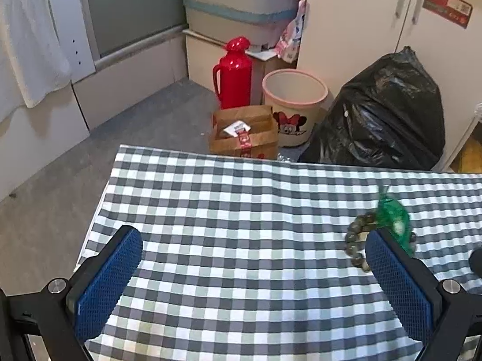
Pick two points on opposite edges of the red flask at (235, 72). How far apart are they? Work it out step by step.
Real size ≈ 14.5 cm
Edges: (212, 72), (252, 72)
Apparent size = 252 − 212 = 40 px
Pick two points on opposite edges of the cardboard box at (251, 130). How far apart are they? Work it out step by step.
Real size ≈ 18.2 cm
Edges: (212, 128), (278, 133)
Apparent size = √((278 − 212)² + (133 − 128)²) = 66 px
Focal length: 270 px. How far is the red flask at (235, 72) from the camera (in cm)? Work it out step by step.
Distance from the camera = focal length × real size ÷ apparent size = 270 × 14.5 ÷ 40 = 97.9 cm
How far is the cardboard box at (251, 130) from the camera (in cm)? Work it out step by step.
Distance from the camera = focal length × real size ÷ apparent size = 270 × 18.2 ÷ 66 = 74.5 cm
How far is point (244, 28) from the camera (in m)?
0.938
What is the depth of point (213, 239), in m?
0.233
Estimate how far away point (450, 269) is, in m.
0.208
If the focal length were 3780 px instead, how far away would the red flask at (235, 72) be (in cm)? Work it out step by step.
Distance from the camera = focal length × real size ÷ apparent size = 3780 × 14.5 ÷ 40 = 1370.2 cm
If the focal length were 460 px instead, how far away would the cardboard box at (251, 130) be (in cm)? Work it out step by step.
Distance from the camera = focal length × real size ÷ apparent size = 460 × 18.2 ÷ 66 = 126.8 cm
